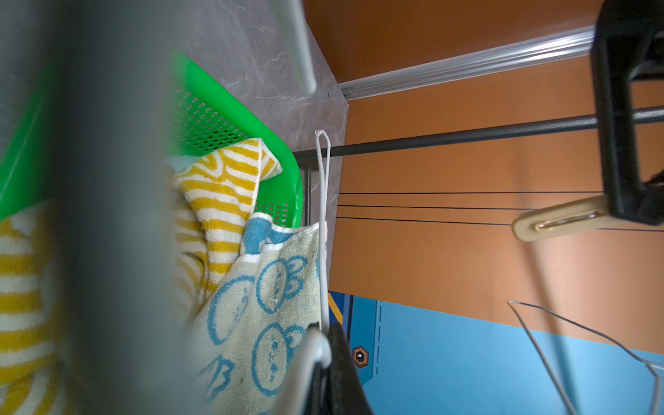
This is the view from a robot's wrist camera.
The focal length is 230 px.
What is the depth value of the surface at <411, 290>? In millimeters, please. -> 591 millimetres
What is the depth value of the surface at <349, 135>? In millimeters, please. -> 780 millimetres
What is the depth value of the surface at <541, 197>? In millimeters, please. -> 524 millimetres
What is the depth value of the surface at <410, 78>? In millimeters, please. -> 710 millimetres
What is the depth value of the surface at <550, 169>? In millimeters, please. -> 532 millimetres
What is the depth value of the surface at <598, 293>? In millimeters, please. -> 452 millimetres
